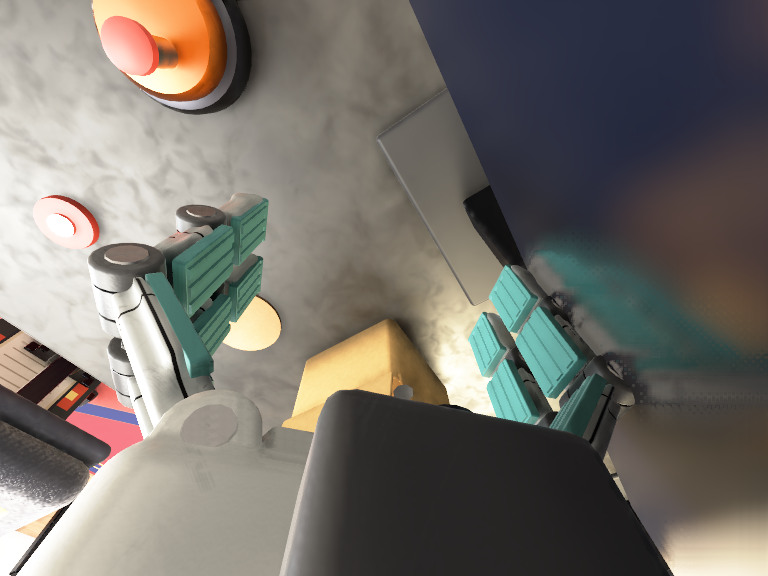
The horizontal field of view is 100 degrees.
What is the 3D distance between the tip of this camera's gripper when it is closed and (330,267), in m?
0.22

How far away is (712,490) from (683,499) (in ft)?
0.13

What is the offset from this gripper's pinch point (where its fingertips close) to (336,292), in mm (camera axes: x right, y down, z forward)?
(-55, 8, 232)

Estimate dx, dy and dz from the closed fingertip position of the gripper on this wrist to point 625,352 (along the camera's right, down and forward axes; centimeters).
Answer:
(5.9, 1.8, -7.3)

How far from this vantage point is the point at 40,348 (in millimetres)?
1258

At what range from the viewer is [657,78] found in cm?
2.9

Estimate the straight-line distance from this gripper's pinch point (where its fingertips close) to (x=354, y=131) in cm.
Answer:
20.3

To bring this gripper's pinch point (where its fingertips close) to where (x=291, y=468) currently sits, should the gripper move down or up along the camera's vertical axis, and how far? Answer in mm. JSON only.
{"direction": "down", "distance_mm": 28}

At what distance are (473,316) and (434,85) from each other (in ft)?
0.84

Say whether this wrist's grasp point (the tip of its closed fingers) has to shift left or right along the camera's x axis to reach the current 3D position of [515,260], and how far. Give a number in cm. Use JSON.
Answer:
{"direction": "right", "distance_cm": 8.3}

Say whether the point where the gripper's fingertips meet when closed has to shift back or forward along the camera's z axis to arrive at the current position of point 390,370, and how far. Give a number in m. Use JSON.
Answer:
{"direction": "forward", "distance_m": 0.174}

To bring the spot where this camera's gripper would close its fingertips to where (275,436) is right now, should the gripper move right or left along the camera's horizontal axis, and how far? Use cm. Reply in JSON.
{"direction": "left", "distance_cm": 1.6}

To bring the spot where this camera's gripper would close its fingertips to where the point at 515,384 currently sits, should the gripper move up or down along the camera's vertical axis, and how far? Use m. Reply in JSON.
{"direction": "down", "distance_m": 0.040}

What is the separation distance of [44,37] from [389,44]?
274 millimetres

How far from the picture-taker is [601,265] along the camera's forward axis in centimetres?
6.3

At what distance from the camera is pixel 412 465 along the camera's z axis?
0.03 m

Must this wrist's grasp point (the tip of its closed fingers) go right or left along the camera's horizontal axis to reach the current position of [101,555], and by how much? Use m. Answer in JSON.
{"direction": "left", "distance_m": 0.027}

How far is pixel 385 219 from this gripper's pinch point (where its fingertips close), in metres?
0.20

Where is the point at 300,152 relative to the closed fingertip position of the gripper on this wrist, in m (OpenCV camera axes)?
(-0.077, -0.125, 0.152)

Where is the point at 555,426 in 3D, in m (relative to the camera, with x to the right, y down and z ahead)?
(0.043, 0.035, 0.081)
